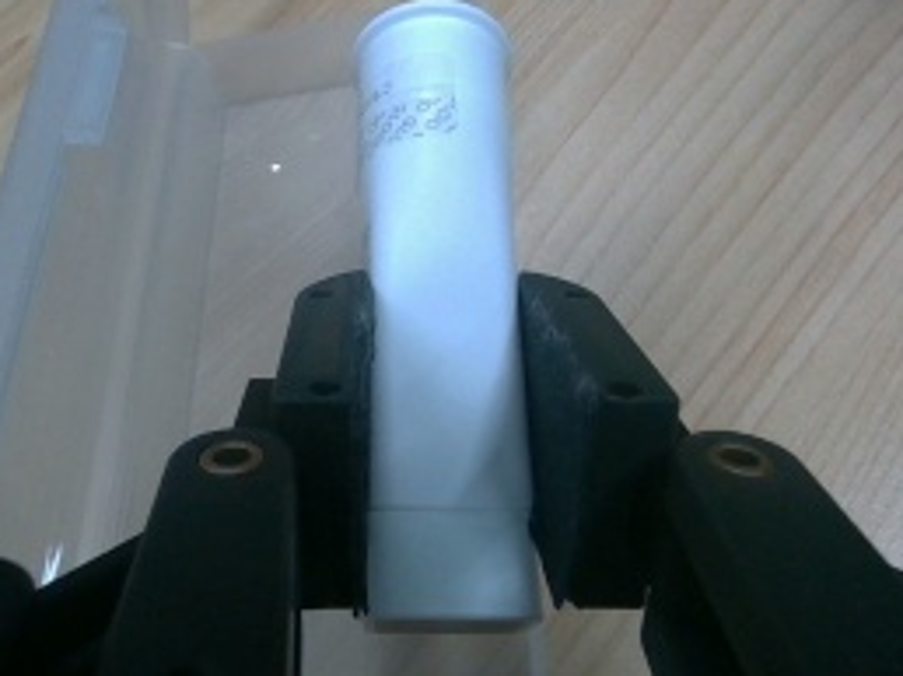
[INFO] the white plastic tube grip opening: 1.8 centimeters
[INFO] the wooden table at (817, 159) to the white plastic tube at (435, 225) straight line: 10.3 centimeters
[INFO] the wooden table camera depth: 15.7 centimeters
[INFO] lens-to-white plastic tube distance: 10.2 centimeters
